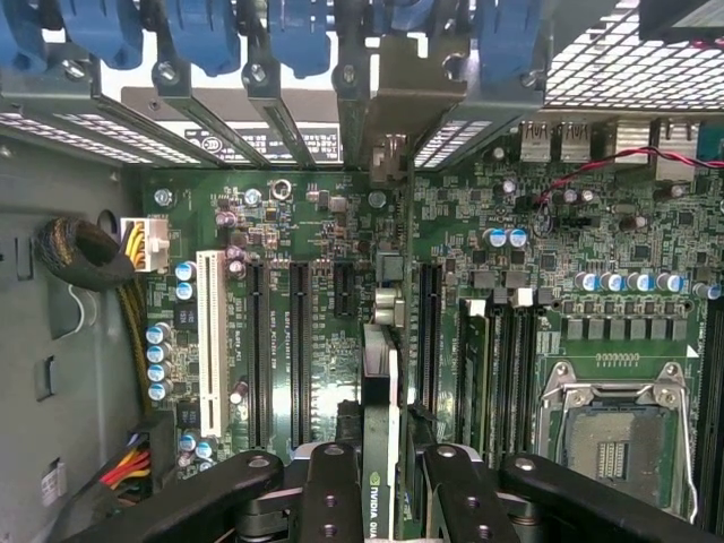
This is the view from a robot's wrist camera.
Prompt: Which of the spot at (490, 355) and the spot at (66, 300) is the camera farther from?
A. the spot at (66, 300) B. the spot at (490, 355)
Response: B. the spot at (490, 355)

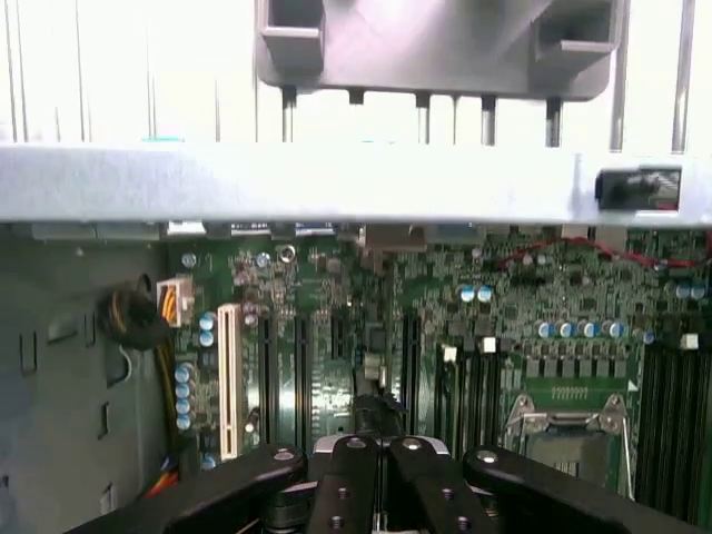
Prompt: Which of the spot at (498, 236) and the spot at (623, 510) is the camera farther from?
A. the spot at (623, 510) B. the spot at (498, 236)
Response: B. the spot at (498, 236)

